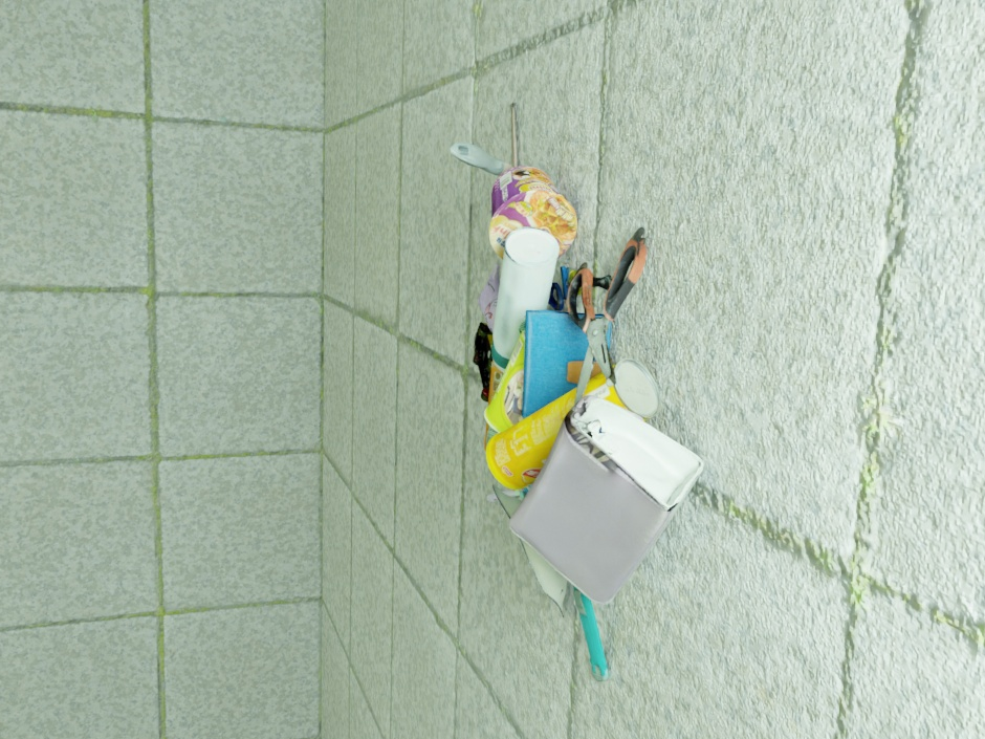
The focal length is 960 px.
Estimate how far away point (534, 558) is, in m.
1.222
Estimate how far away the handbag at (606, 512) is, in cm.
99.9
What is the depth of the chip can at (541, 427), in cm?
106.2
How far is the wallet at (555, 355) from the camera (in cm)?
113.3
